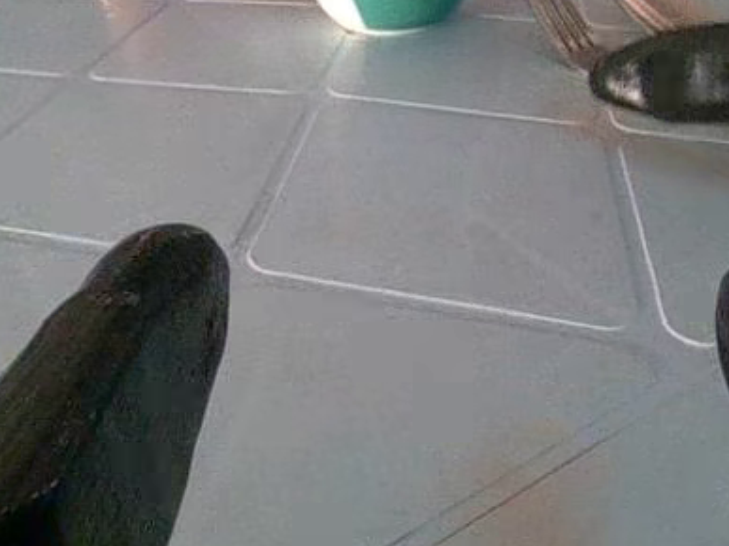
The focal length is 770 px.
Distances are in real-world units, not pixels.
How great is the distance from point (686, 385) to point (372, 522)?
7.1 centimetres

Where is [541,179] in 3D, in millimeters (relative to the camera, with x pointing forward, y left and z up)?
(225, -53, 28)

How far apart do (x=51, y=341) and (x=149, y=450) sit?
1.4 centimetres

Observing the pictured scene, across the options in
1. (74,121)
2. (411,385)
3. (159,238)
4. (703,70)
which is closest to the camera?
(159,238)

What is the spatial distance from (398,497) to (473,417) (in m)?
0.024

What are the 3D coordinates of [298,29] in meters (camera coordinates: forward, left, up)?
(0.348, 0.030, 0.112)

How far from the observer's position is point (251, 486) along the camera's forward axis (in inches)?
5.62

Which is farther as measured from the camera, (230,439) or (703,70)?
(703,70)

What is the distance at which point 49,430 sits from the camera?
65 mm

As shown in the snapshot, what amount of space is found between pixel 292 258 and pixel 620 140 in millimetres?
117

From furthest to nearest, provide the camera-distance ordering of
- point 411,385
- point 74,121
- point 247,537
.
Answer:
1. point 74,121
2. point 411,385
3. point 247,537

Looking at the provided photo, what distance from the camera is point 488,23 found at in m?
0.339

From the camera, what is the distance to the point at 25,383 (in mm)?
69

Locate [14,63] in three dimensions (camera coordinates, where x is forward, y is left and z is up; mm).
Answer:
(334, 150, 90)

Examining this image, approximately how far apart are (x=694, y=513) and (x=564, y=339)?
0.048 m

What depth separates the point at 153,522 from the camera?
0.263 ft

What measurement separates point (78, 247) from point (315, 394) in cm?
9.0

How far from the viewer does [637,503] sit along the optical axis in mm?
133

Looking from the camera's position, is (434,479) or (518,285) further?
(518,285)

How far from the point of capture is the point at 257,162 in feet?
0.804

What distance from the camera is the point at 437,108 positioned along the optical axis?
0.887 ft

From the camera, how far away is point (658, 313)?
0.174 metres
